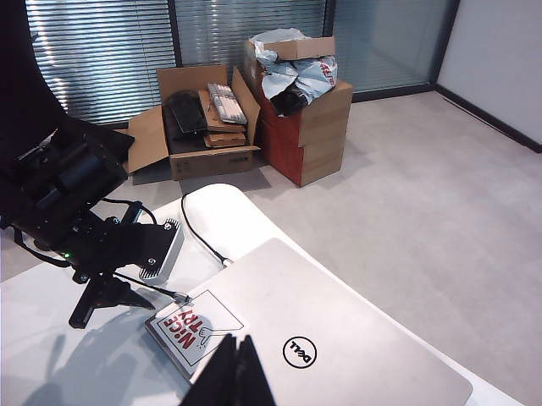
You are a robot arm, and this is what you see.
[request] Looking at the gripper, is the laptop off to its left or its right?
[reply] Right
[request] How far forward is the laptop, measured from the fingertips along where the gripper points?
[reply] 238 mm
